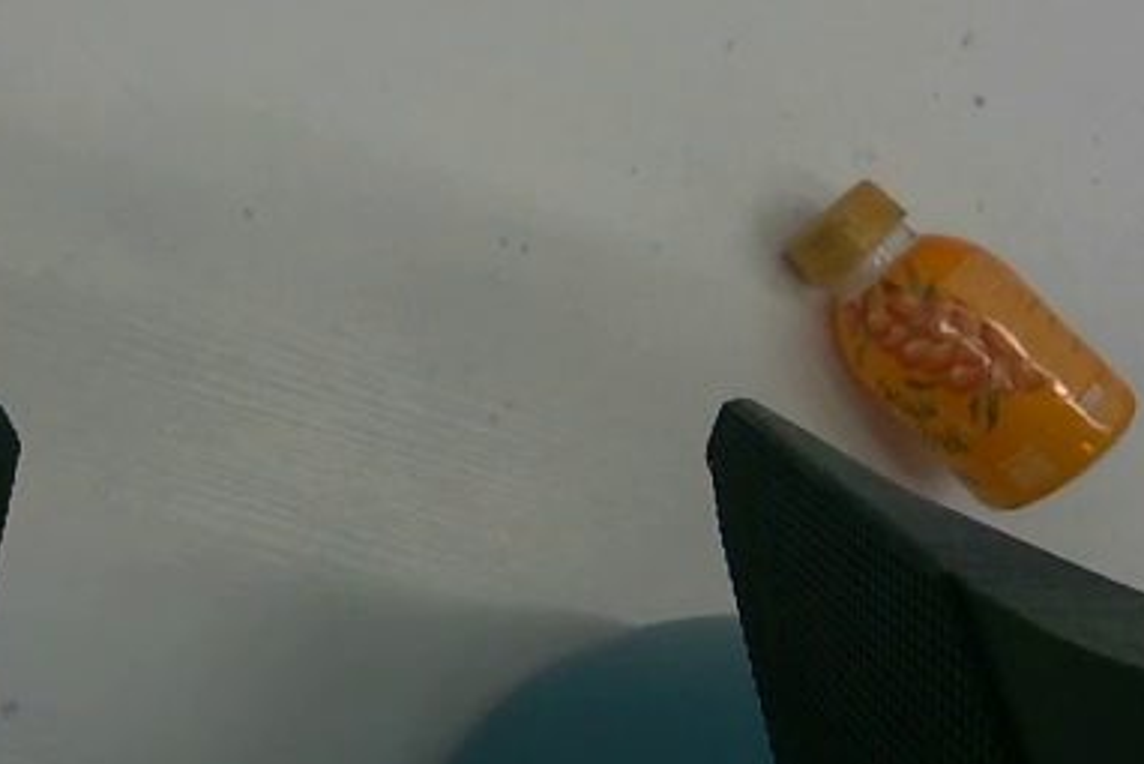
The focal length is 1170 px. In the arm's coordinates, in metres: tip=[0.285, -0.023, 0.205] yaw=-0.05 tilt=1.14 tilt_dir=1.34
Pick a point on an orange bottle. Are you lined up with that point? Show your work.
Orange bottle: at (947, 337)
Where the gripper would land, going straight down: (109, 554)
Error right in the picture ≈ 0.260 m
Error up in the picture ≈ 0.073 m
Picture right, in the arm's axes = (cos(yaw), sin(yaw)) = (cos(-0.05), sin(-0.05)) = (0.999, -0.050)
Picture up, in the arm's axes = (-sin(yaw), cos(yaw)) = (0.050, 0.999)
Move = error right × picture right + error up × picture up = 0.260 × (0.999, -0.050) + 0.073 × (0.050, 0.999) = (0.263, 0.060) m
Goal = tip + move = (0.285, -0.023) + (0.263, 0.060) = (0.548, 0.037) m
Length of the move = √(0.263² + 0.060²) = 0.270 m
Lined up (within 0.02 m)? 0.270 ≥ 0.02, so no
